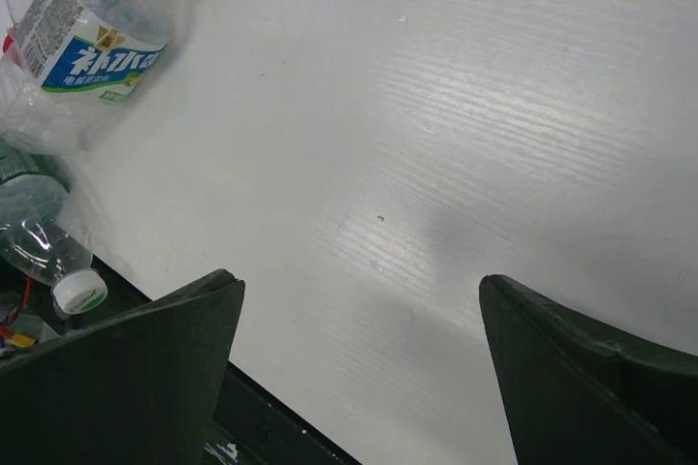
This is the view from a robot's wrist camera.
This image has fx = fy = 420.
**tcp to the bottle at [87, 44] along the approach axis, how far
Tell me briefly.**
The axial distance from the jaws to the bottle at [87, 44] is 17.9 cm.

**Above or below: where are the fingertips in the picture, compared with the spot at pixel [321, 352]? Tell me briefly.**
In the picture, the fingertips are above the spot at pixel [321, 352].

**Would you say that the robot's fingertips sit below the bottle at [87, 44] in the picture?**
Yes.

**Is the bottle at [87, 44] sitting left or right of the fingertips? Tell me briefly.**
The lateral correction needed for the bottle at [87, 44] is to the left.

